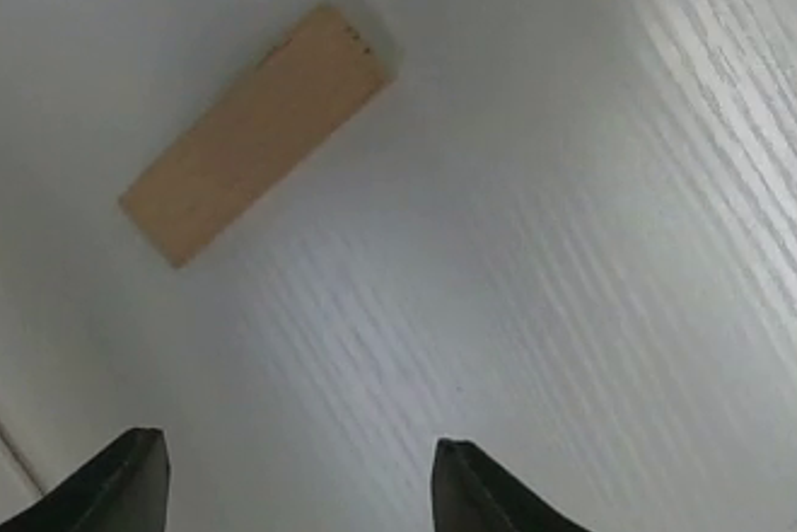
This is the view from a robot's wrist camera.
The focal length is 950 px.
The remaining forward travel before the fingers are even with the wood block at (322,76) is 10.9 cm.
